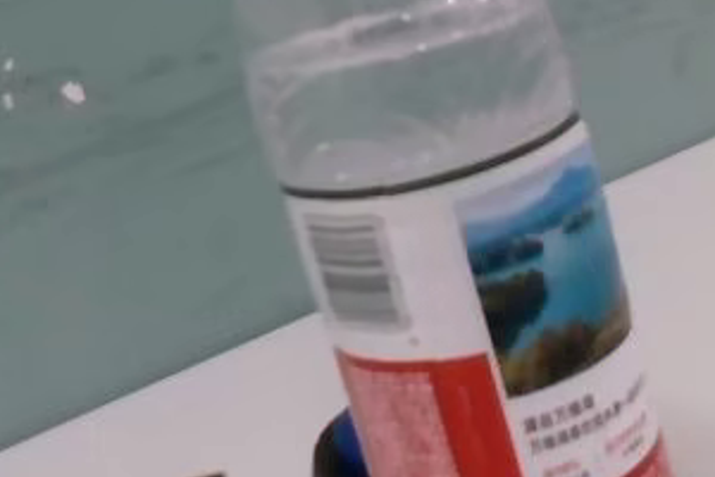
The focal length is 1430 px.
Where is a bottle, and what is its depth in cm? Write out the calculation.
Pixel: (403, 56)
Edges: (271, 166), (570, 75)
Span in the image = sqrt((570 - 271)^2 + (166 - 75)^2) = 313 px
Actual span ≈ 6.2 cm
Depth = focal length * actual span / span in the image = 1430 * 6.2 / 313 = 28.3 cm
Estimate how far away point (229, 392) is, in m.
0.56
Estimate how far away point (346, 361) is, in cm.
30.6
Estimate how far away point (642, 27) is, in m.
0.67
